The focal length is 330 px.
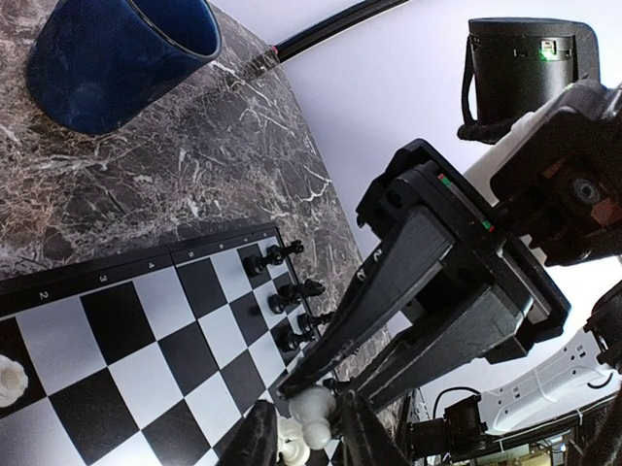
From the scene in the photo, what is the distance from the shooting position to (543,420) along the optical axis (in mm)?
548

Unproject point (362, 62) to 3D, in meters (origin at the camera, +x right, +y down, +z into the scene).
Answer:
(0.122, -0.355, 0.621)

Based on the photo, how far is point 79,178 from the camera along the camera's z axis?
15.1cm

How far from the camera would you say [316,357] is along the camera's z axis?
10.0cm

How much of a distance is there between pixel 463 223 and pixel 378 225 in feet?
0.180

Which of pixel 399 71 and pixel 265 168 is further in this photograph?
pixel 399 71

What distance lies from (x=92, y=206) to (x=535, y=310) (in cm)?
21.5

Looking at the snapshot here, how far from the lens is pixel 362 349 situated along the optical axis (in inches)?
16.99

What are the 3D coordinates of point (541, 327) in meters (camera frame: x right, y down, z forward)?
(0.098, 0.038, 0.109)

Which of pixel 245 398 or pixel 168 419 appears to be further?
pixel 245 398

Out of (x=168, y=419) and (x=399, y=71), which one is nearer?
(x=168, y=419)

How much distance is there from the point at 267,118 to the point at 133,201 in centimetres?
28.4

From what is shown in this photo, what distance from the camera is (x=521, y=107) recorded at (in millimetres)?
129

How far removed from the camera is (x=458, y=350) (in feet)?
0.318

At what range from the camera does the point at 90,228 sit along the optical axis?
0.150 metres

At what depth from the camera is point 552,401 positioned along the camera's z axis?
301 mm

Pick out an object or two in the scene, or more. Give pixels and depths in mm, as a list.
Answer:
- dark blue mug (107,58): 117 mm

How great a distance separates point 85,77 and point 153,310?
119 millimetres
